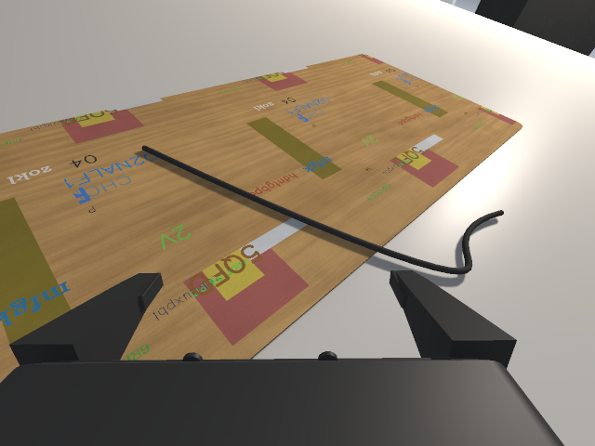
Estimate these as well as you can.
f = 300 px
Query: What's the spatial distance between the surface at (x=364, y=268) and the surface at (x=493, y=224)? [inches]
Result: 4.7 in
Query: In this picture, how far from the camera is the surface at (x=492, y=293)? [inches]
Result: 7.3 in
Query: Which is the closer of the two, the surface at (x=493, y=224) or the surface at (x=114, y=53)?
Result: the surface at (x=493, y=224)
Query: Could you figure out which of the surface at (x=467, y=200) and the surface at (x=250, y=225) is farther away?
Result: the surface at (x=467, y=200)
